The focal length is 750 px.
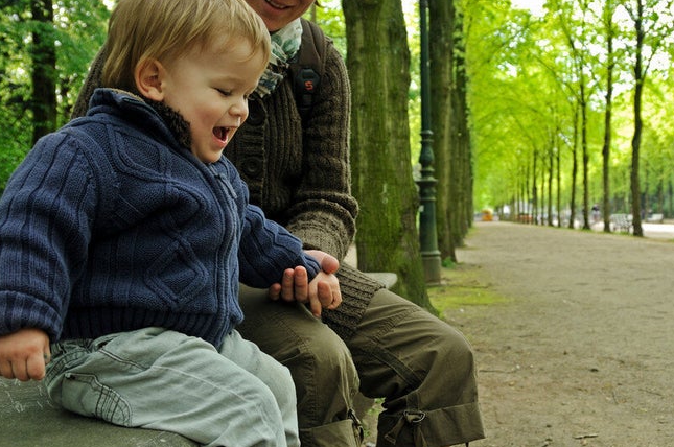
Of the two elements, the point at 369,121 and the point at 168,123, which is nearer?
the point at 168,123

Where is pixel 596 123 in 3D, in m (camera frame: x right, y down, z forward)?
(11.70, -4.50, 32.89)

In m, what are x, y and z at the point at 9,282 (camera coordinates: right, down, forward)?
(-0.55, 0.10, 1.33)

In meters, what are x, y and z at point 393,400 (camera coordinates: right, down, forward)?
(0.16, 0.51, 2.18)

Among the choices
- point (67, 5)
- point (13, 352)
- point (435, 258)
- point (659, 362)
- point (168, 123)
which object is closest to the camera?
point (13, 352)

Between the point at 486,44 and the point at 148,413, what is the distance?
2124 cm

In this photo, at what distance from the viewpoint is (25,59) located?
12.4 metres

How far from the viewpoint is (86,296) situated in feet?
5.01

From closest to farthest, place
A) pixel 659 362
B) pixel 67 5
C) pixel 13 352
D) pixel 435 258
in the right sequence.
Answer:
pixel 13 352 → pixel 659 362 → pixel 435 258 → pixel 67 5

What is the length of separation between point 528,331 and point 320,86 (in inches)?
183

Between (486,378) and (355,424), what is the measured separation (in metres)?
3.12

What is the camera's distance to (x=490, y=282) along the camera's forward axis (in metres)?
10.6

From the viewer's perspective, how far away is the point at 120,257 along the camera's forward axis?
1553mm

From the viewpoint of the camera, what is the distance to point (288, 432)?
5.52ft

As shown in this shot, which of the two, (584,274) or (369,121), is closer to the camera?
(369,121)

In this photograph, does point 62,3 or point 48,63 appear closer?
point 48,63

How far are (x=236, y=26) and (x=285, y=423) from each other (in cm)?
88

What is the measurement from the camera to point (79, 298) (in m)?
1.53

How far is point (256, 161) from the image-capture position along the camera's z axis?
236 cm

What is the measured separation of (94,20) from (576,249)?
11835 mm

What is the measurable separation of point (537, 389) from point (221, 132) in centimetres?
355

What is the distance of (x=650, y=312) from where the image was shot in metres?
7.38

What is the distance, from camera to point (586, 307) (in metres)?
7.91
